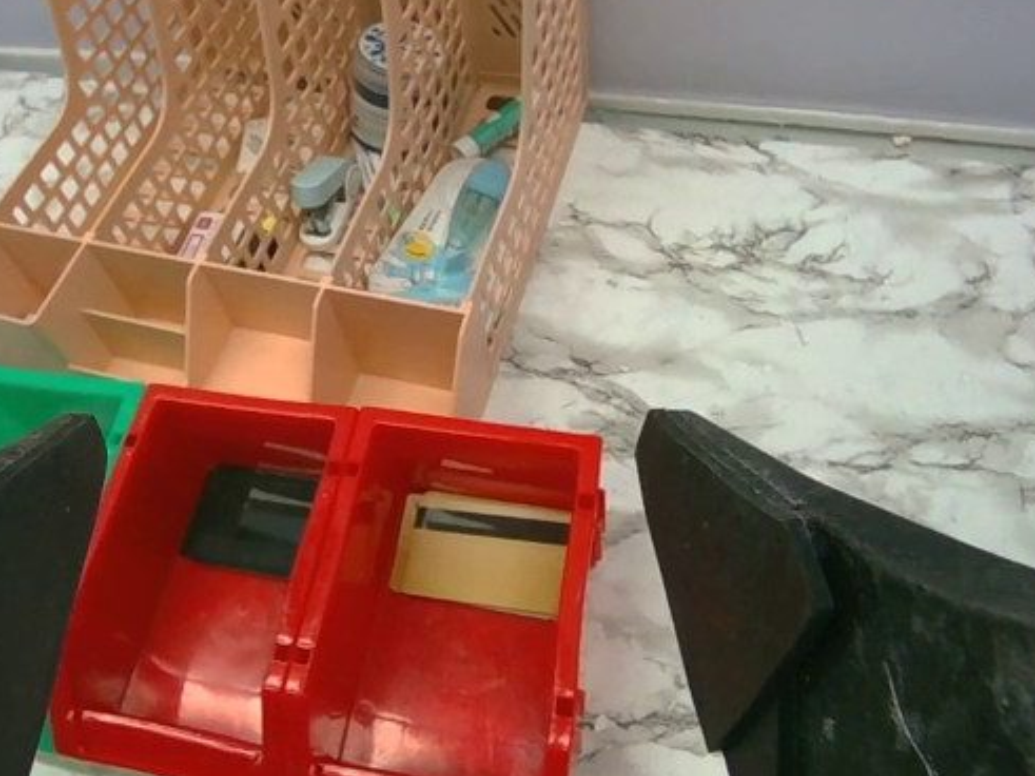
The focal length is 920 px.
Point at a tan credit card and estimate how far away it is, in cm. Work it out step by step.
Pixel: (483, 547)
Opposite edges: (472, 604), (489, 500)
Size in pixels = √((489 − 472)² + (604 − 500)²) = 105 px
True size ≈ 5.5 cm
Distance from the camera = focal length × true size / size in pixels = 920 × 5.5 / 105 = 48.2 cm
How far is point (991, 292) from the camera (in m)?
0.52
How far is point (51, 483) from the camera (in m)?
0.13
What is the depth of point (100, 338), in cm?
55.7
